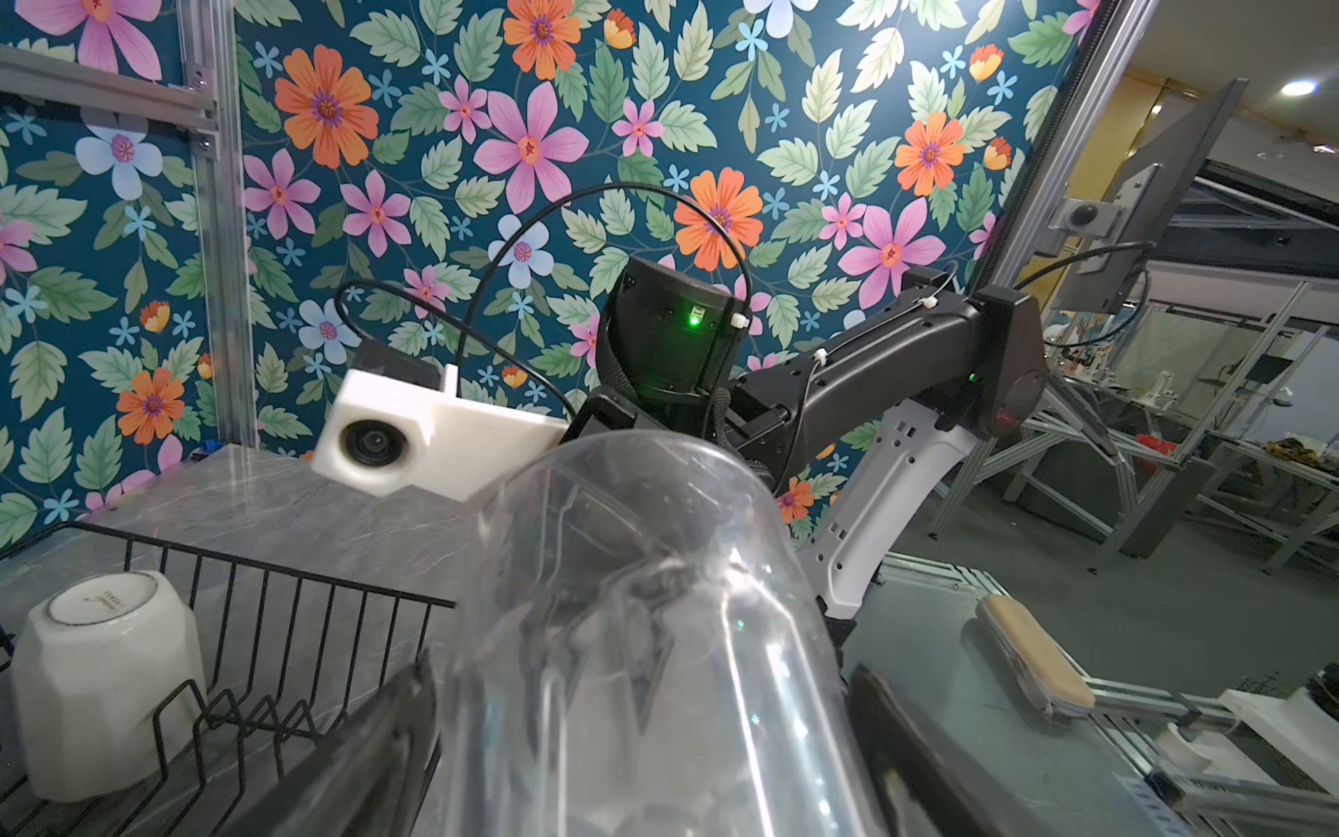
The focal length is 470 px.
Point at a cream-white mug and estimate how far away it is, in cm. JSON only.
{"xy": [109, 643], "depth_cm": 27.3}
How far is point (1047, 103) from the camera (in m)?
0.588
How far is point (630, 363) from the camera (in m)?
0.244
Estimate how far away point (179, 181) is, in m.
0.546
